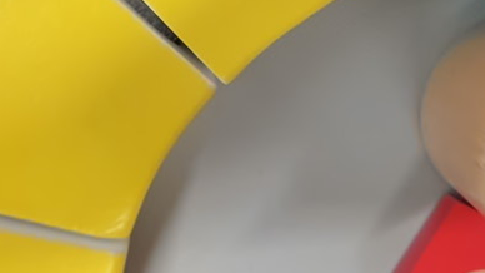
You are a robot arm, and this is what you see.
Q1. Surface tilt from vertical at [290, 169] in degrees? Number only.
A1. 90

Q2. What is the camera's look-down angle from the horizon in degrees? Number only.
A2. 79

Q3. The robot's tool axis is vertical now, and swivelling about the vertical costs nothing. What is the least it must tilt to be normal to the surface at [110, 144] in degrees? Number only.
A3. 19

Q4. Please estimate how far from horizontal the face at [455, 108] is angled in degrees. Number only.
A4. 90

